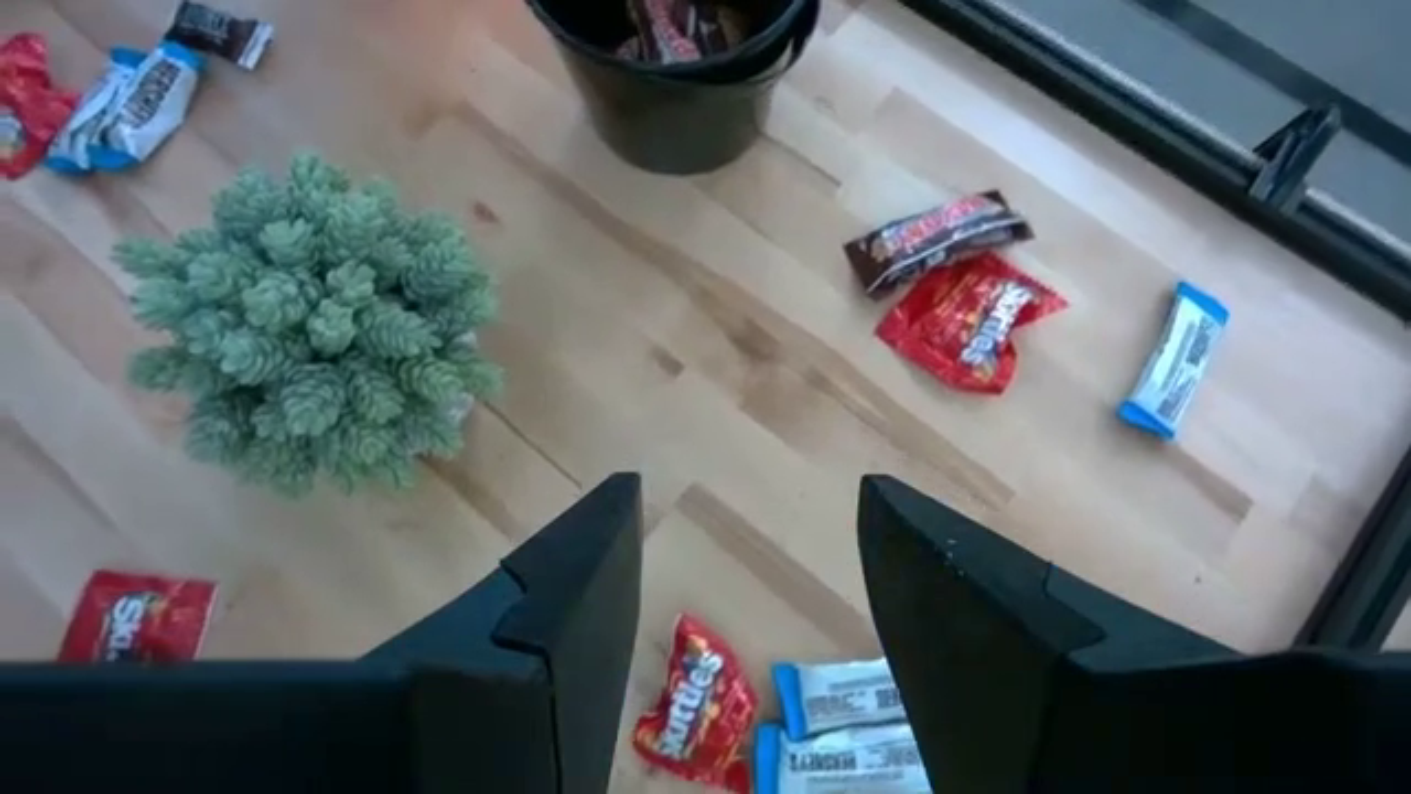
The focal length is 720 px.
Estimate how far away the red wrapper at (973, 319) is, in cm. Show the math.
Actual size ≈ 6.2 cm
Endpoints: (921, 281), (1015, 350)
Size in pixels = √((1015 − 921)² + (350 − 281)²) = 117 px
Depth = focal length × actual size ÷ size in pixels = 720 × 6.2 ÷ 117 = 38.2 cm
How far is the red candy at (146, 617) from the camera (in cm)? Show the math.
Actual size ≈ 6.6 cm
Endpoints: (74, 616), (207, 619)
Size in pixels = √((207 − 74)² + (619 − 616)²) = 133 px
Depth = focal length × actual size ÷ size in pixels = 720 × 6.6 ÷ 133 = 35.7 cm
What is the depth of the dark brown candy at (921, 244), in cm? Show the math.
Actual size ≈ 9.1 cm
Endpoints: (854, 270), (1013, 210)
Size in pixels = √((1013 − 854)² + (270 − 210)²) = 170 px
Depth = focal length × actual size ÷ size in pixels = 720 × 9.1 ÷ 170 = 38.5 cm
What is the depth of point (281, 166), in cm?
43.5
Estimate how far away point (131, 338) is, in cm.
40.7
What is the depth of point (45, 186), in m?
0.43
